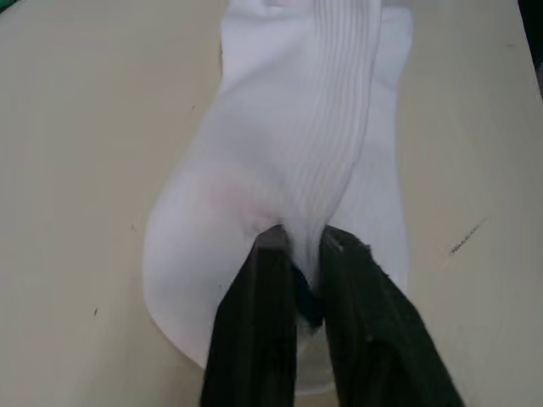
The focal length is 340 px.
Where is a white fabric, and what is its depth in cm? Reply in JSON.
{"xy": [272, 158], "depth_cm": 10.9}
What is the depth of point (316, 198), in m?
0.100
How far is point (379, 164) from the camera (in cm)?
12.0
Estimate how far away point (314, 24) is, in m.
0.152
